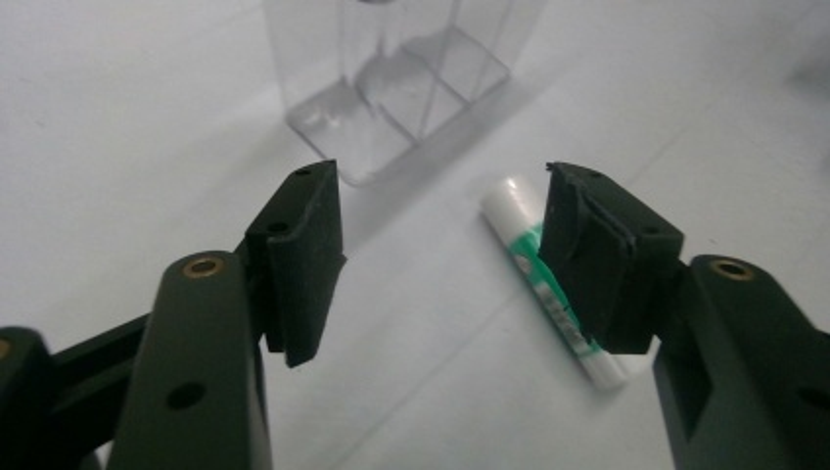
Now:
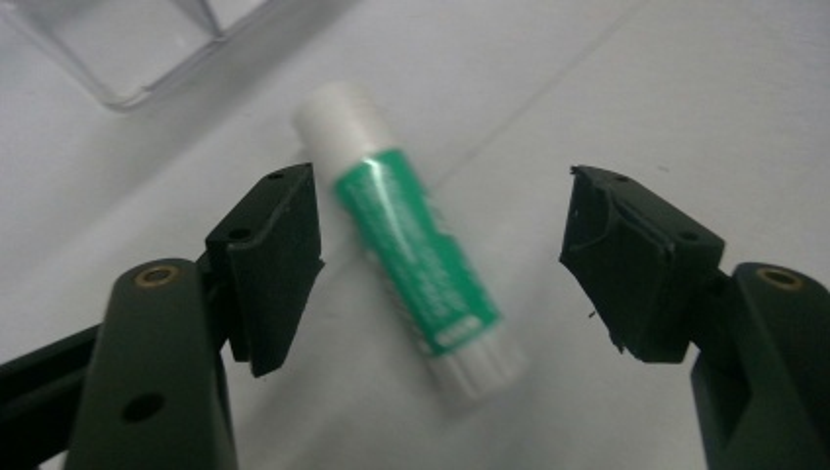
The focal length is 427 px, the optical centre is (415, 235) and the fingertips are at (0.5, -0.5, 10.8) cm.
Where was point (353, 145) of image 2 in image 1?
[522, 219]
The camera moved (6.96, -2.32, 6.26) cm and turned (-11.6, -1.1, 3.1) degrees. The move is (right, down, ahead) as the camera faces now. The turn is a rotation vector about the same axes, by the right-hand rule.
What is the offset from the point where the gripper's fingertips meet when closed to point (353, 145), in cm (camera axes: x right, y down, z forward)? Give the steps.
In image 1: (522, 219)
Lens distortion: small
Without the rotation = (522, 219) rotated by (11.6, 1.1, -3.1) degrees = (531, 124)
Parallax in x = 531 - 353 = 178 px
Pixels from centre = 531 - 415 = 116 px
Depth = (focal length * move right - pixels from centre * move ahead) / parallax = (427 * 6.96 - 116 * 6.26) / 178 = (2971.92 - 726.16) / 178 = 2245.76 / 178 = 12.6 cm
Right of the camera = (x - centre x) * depth / focal length = (353 - 415) * 12.6 / 427 = -1.8 cm
Down from the camera = (y - centre y) * depth / focal length = (145 - 235) * 12.6 / 427 = -2.7 cm
From the fingertips = (right, down, depth) - fingertips = (-1.8, -2.7, 12.6) - (0.5, -0.5, 10.8) = (-2.3, -2.2, 1.8) cm
Between the fingers? no
